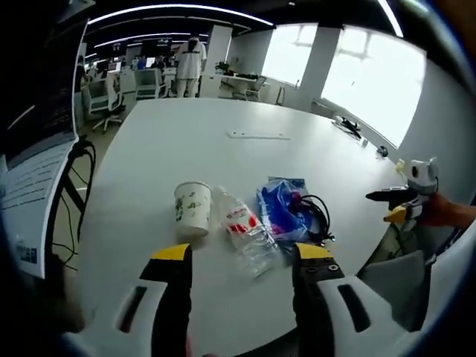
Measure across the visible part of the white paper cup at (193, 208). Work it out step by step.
Real span ≈ 5.7 cm
Endpoints: (175, 208), (210, 208)
Apparent span = 210 − 175 = 35 px
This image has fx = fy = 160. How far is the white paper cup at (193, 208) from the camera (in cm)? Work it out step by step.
Depth = focal length × real span ÷ apparent span = 160 × 5.7 ÷ 35 = 26.1 cm
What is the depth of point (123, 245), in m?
0.196
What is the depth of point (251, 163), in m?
0.463
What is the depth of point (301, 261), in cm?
7.3
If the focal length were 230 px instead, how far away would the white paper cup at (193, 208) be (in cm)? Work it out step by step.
Depth = focal length × real span ÷ apparent span = 230 × 5.7 ÷ 35 = 37.5 cm
